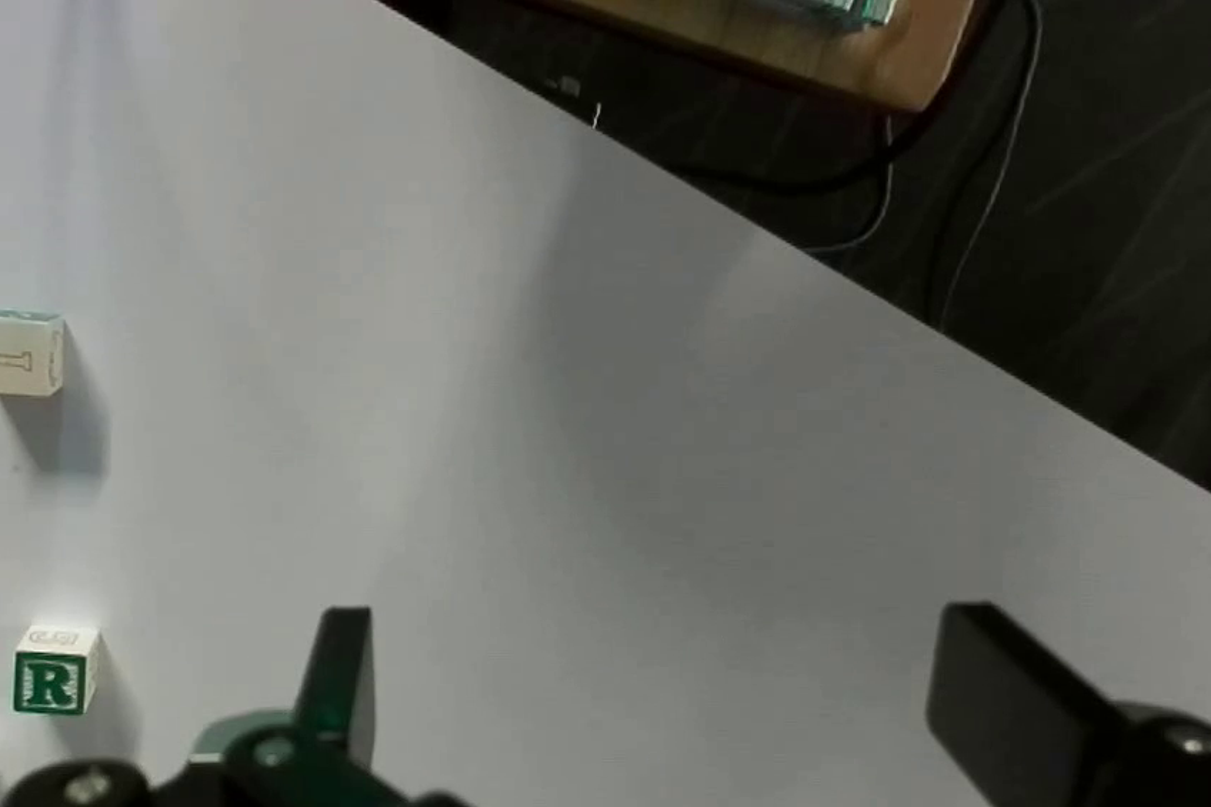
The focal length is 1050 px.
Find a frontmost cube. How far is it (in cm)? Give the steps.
Pixel: (57, 650)
Opposite edges: (53, 713), (59, 627)
Apparent size = √((59 − 53)² + (713 − 627)²) = 86 px
Actual size ≈ 3.8 cm
Depth = focal length × actual size / apparent size = 1050 × 3.8 / 86 = 46.4 cm
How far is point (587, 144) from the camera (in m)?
0.455
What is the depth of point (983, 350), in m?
1.420
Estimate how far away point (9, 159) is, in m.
0.430
